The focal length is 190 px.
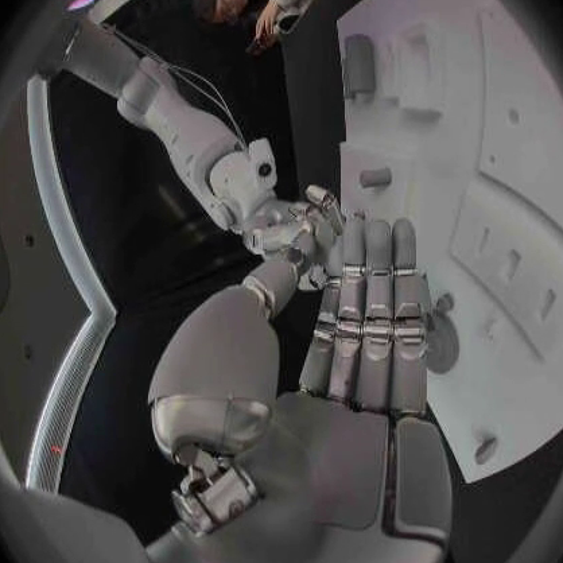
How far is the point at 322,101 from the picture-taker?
286 mm

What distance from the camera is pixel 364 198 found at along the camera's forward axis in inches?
9.18

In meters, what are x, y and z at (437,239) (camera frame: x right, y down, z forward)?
(0.153, -0.036, 0.137)

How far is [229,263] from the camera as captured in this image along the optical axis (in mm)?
1444

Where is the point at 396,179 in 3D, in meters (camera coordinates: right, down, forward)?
(0.125, -0.091, 0.164)

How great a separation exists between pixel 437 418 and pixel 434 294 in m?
0.143

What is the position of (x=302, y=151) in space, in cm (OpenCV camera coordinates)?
(5.7, -30.3, 47.6)

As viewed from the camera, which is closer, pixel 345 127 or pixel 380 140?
pixel 380 140

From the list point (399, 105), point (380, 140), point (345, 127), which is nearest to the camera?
point (399, 105)

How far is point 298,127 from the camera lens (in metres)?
0.446

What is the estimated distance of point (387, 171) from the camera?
6.61 inches

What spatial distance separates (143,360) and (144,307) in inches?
22.08

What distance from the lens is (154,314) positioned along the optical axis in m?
1.420

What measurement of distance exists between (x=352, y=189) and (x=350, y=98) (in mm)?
114

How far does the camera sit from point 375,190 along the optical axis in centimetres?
20.5

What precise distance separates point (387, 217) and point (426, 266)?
0.069 m

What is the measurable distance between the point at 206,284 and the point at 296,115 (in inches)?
51.92

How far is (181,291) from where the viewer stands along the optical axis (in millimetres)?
1517

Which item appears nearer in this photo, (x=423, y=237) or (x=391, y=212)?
(x=423, y=237)

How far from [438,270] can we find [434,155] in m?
0.091

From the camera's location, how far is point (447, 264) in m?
0.129

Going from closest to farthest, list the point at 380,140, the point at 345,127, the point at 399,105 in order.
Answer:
1. the point at 399,105
2. the point at 380,140
3. the point at 345,127

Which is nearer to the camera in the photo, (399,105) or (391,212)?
(399,105)
